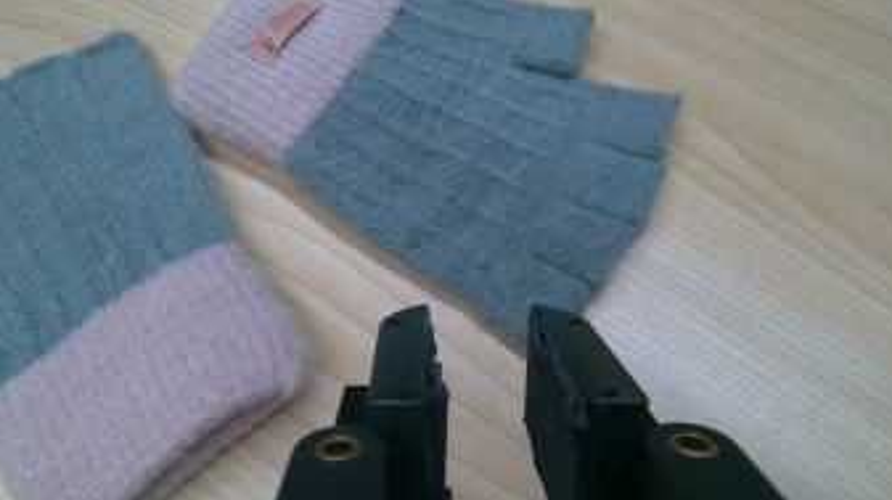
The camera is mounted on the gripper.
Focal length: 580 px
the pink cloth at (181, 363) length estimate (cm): 8.7
